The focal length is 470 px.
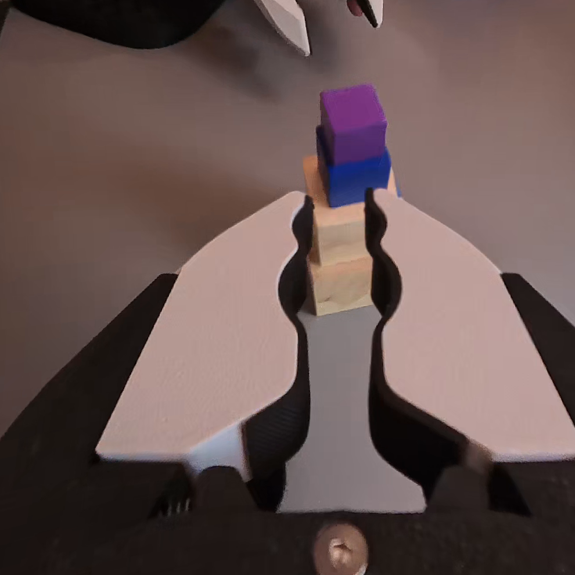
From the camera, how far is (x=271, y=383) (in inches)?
2.99

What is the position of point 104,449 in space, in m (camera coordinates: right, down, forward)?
(-0.024, 0.021, 0.071)

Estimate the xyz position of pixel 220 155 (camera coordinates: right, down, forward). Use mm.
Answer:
(-44, -95, 325)

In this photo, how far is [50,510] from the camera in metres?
0.065

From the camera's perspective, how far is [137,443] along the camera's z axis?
71mm

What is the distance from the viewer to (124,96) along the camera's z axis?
1.165 feet

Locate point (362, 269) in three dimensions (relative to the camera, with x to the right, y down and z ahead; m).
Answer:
(0.038, -0.011, 0.226)

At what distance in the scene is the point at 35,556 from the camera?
6.1cm

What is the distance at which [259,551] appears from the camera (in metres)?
0.055

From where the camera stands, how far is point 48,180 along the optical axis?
1.080ft

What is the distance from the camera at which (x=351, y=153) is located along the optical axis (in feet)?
0.546

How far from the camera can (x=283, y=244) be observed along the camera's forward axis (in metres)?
0.104
